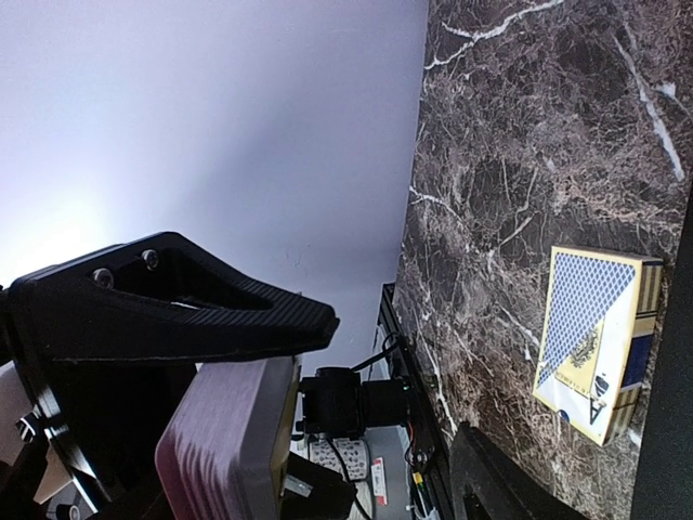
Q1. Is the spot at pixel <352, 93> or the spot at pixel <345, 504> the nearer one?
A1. The spot at pixel <345, 504>

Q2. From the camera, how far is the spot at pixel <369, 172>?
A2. 51.6 cm

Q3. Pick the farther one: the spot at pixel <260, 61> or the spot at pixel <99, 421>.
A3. The spot at pixel <260, 61>

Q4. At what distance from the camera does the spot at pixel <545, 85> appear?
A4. 19.9 cm

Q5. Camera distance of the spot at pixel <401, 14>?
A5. 41.7 cm

